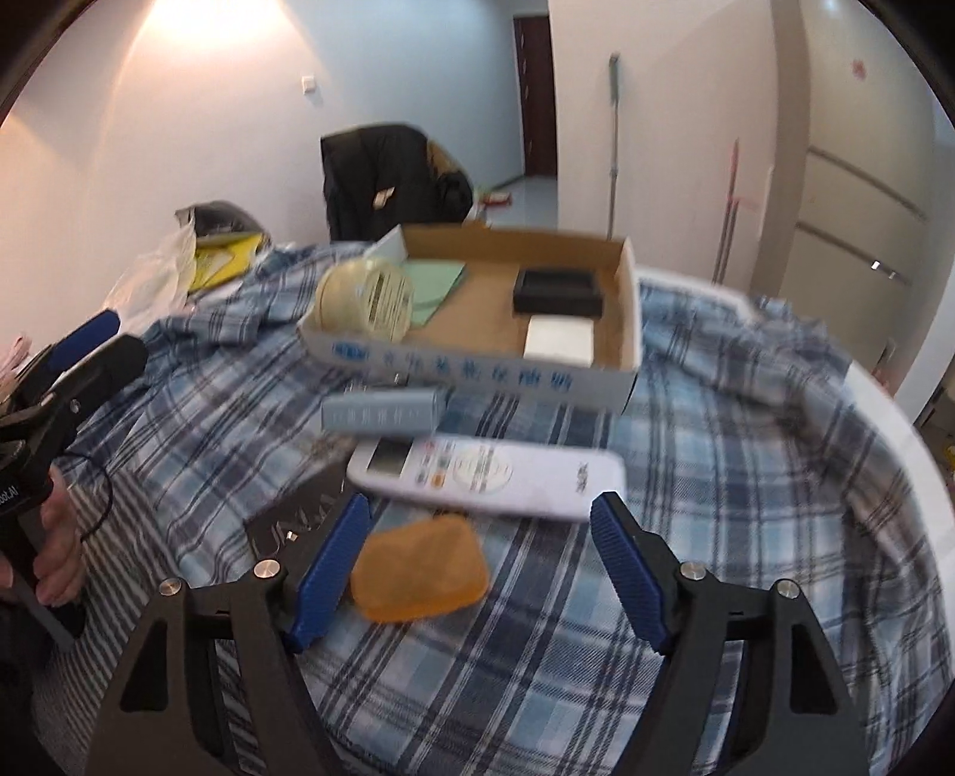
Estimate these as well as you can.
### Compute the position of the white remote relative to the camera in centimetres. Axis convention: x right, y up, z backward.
(0.7, -3.7, -17.8)

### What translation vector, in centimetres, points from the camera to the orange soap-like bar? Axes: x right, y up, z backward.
(-2.7, -7.8, -15.3)

